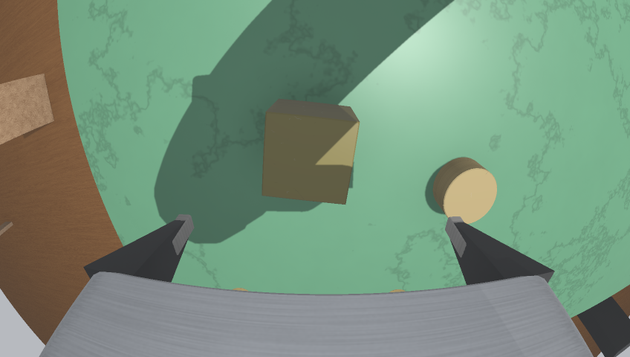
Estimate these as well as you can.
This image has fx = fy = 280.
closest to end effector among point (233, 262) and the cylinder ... The cylinder
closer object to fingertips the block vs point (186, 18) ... The block
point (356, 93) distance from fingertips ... 5.0in
